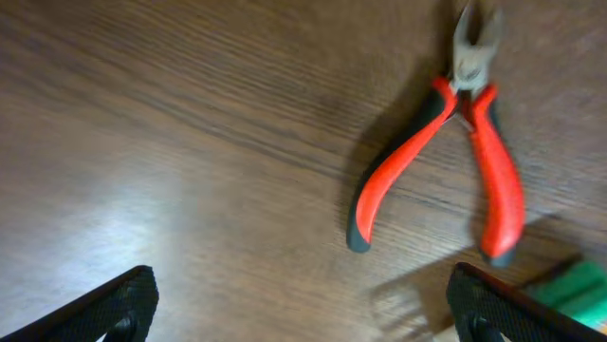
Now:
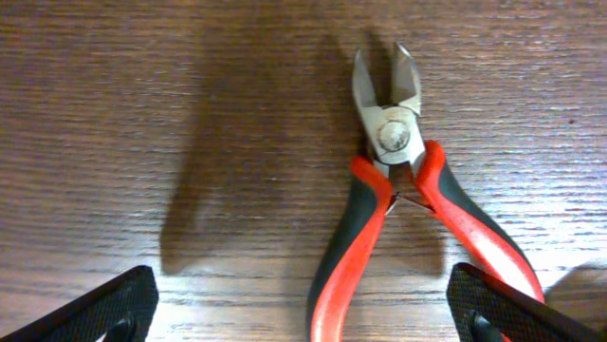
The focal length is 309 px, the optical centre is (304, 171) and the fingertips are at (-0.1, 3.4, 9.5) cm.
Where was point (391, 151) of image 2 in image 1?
[463, 79]
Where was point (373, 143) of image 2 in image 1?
[454, 70]
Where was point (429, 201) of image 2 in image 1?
[473, 123]
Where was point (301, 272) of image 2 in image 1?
[362, 156]
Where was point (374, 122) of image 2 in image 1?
[462, 54]
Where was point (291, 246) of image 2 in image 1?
[363, 134]
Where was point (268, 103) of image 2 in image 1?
[391, 27]
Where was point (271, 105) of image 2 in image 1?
[392, 29]
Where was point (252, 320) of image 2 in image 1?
[311, 183]
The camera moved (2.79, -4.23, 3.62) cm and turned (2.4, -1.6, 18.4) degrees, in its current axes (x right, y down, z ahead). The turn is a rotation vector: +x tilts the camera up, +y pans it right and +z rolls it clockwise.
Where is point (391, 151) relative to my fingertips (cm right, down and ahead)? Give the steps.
In image 1: (463, 79)
Lens distortion: small
With the camera's turn undone = (463, 79) rotated by (-2.4, 1.6, -18.4) degrees = (436, 45)
Disparity in y = 45 − 151 = -106 px
Pixels from centre = 45 − 171 = -126 px
Depth = (focal length × move down − pixels from centre × move ahead) / disparity = (309 × (-4.23) − (-126) × 3.62) / (-106) = (-1307.07 − (-456.12)) / (-106) = -850.95 / (-106) = 8.0 cm
Right of the camera = (x − centre x) × depth / focal length = (391 − 304) × 8.0 / 309 = 2.3 cm
Down from the camera = (y − centre y) × depth / focal length = (151 − 171) × 8.0 / 309 = -0.5 cm
From the fingertips = (right, down, depth) − fingertips = (2.3, -0.5, 8.0) − (-0.1, 3.4, 9.5) = (2.4, -3.9, -1.5) cm
Between the fingers? no
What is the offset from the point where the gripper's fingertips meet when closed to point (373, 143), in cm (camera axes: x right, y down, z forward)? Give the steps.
In image 1: (454, 70)
Lens distortion: small
With the camera's turn undone = (454, 70) rotated by (-2.4, 1.6, -18.4) degrees = (425, 40)
Disparity in y = 40 − 143 = -103 px
Pixels from centre = 40 − 171 = -131 px
Depth = (focal length × move down − pixels from centre × move ahead) / disparity = (309 × (-4.23) − (-131) × 3.62) / (-103) = (-1307.07 − (-474.22)) / (-103) = -832.85 / (-103) = 8.1 cm
Right of the camera = (x − centre x) × depth / focal length = (373 − 304) × 8.1 / 309 = 1.8 cm
Down from the camera = (y − centre y) × depth / focal length = (143 − 171) × 8.1 / 309 = -0.7 cm
From the fingertips = (right, down, depth) − fingertips = (1.8, -0.7, 8.1) − (-0.1, 3.4, 9.5) = (1.9, -4.1, -1.4) cm
Between the fingers? no
